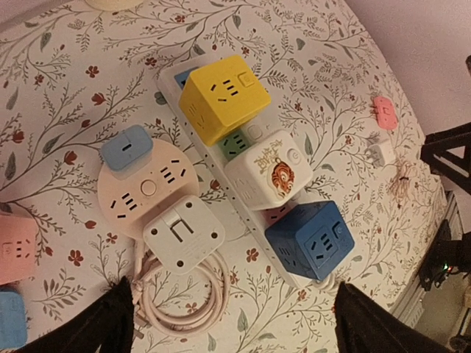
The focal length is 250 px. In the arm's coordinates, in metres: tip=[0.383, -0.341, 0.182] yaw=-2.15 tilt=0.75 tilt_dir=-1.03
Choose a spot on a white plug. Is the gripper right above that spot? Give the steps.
White plug: pixel (184, 235)
Spot straight below the gripper: (181, 261)
Error right in the picture ≈ 0.003 m
Error up in the picture ≈ 0.023 m
Picture right, in the arm's axes = (cos(yaw), sin(yaw)) = (cos(-2.15), sin(-2.15)) = (-0.547, -0.837)
Picture up, in the arm's axes = (-sin(yaw), cos(yaw)) = (0.837, -0.547)
Move = error right × picture right + error up × picture up = 0.003 × (-0.547, -0.837) + 0.023 × (0.837, -0.547) = (0.018, -0.015) m
New position = tip + move = (0.383, -0.341) + (0.018, -0.015) = (0.401, -0.356) m
Length of the move = √(0.018² + (-0.015)²) = 0.023 m
Lined up (within 0.02 m)? 0.023 ≥ 0.02, so no
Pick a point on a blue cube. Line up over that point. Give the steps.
Blue cube: pixel (311, 239)
Spot straight below the gripper: (181, 261)
Error right in the picture ≈ 0.109 m
Error up in the picture ≈ 0.019 m
Picture right, in the arm's axes = (cos(yaw), sin(yaw)) = (cos(-2.15), sin(-2.15)) = (-0.547, -0.837)
Picture up, in the arm's axes = (-sin(yaw), cos(yaw)) = (0.837, -0.547)
Move = error right × picture right + error up × picture up = 0.109 × (-0.547, -0.837) + 0.019 × (0.837, -0.547) = (-0.044, -0.102) m
New position = tip + move = (0.383, -0.341) + (-0.044, -0.102) = (0.339, -0.443) m
Length of the move = √((-0.044)² + (-0.102)²) = 0.111 m
Lined up to begin with (within 0.02 m)? 0.111 ≥ 0.02, so no
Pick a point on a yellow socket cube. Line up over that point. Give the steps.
Yellow socket cube: pixel (223, 95)
Spot straight below the gripper: (181, 261)
Error right in the picture ≈ 0.024 m
Error up in the picture ≈ 0.141 m
Picture right, in the arm's axes = (cos(yaw), sin(yaw)) = (cos(-2.15), sin(-2.15)) = (-0.547, -0.837)
Picture up, in the arm's axes = (-sin(yaw), cos(yaw)) = (0.837, -0.547)
Move = error right × picture right + error up × picture up = 0.024 × (-0.547, -0.837) + 0.141 × (0.837, -0.547) = (0.105, -0.097) m
New position = tip + move = (0.383, -0.341) + (0.105, -0.097) = (0.488, -0.438) m
Length of the move = √(0.105² + (-0.097)²) = 0.143 m
Lined up to begin with (within 0.02 m)? 0.143 ≥ 0.02, so no
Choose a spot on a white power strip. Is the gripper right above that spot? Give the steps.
White power strip: pixel (255, 132)
Spot straight below the gripper: (181, 261)
Error right in the picture ≈ 0.084 m
Error up in the picture ≈ 0.137 m
Picture right, in the arm's axes = (cos(yaw), sin(yaw)) = (cos(-2.15), sin(-2.15)) = (-0.547, -0.837)
Picture up, in the arm's axes = (-sin(yaw), cos(yaw)) = (0.837, -0.547)
Move = error right × picture right + error up × picture up = 0.084 × (-0.547, -0.837) + 0.137 × (0.837, -0.547) = (0.069, -0.145) m
New position = tip + move = (0.383, -0.341) + (0.069, -0.145) = (0.452, -0.486) m
Length of the move = √(0.069² + (-0.145)²) = 0.161 m
Lined up (within 0.02 m)? 0.161 ≥ 0.02, so no
